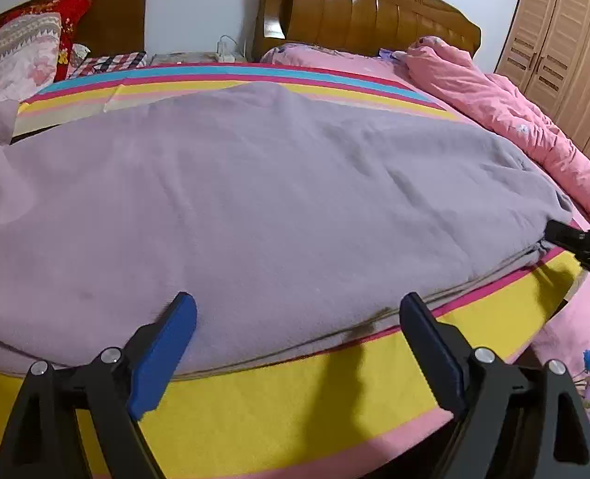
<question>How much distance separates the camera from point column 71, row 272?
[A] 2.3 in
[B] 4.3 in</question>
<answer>B</answer>
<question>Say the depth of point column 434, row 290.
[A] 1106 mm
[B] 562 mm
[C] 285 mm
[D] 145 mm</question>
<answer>D</answer>
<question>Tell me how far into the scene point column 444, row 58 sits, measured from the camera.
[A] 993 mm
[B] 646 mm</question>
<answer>A</answer>
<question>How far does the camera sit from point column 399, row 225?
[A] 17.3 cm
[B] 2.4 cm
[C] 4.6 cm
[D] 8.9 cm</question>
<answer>A</answer>
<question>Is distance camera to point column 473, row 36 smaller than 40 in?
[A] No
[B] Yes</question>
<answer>A</answer>
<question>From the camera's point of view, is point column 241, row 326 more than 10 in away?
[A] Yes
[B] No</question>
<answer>B</answer>
